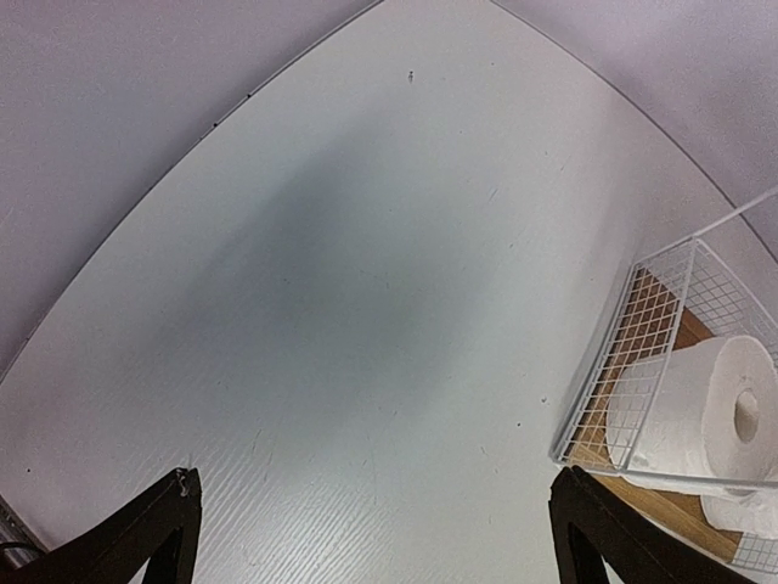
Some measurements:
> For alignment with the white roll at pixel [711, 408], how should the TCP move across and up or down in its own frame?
right 20.1 centimetres, down 5.8 centimetres
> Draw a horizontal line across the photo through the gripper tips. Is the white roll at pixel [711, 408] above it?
yes
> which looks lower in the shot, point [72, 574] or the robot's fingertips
point [72, 574]
